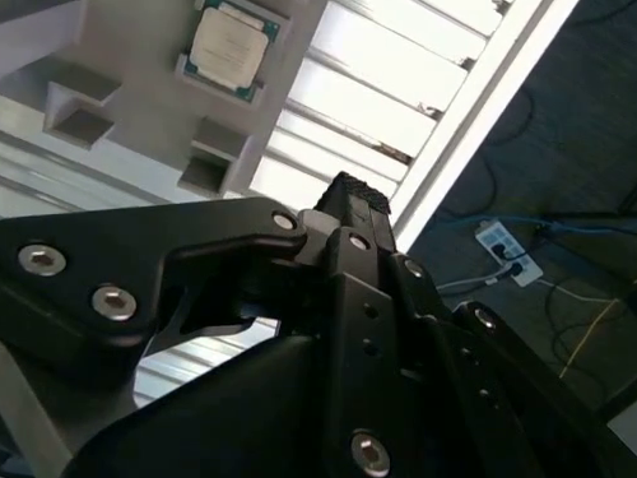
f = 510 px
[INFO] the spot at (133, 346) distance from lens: 7.0 cm.
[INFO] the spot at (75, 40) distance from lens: 32.6 cm.
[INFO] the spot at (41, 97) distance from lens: 35.4 cm.
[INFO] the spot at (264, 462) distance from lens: 6.6 cm.
